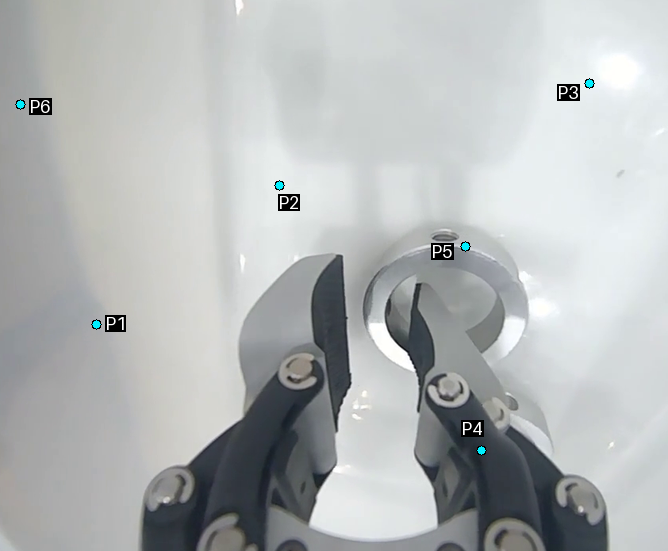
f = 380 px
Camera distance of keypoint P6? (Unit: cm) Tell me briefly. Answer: Roughly 12.1cm from the viewpoint.
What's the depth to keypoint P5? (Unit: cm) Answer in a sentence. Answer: I'd say 11.0cm.
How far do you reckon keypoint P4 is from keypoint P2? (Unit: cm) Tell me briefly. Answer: approx 9.5cm
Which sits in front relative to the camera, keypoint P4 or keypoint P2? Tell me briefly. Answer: Should be keypoint P4.
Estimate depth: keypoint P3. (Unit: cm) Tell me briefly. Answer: Close to 9.1cm.
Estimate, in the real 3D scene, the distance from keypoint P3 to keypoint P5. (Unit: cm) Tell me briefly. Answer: About 5.2cm apart.
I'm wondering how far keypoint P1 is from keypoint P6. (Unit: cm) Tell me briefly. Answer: About 8.7cm.
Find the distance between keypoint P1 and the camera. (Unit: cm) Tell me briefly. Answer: About 16.8cm from the camera.
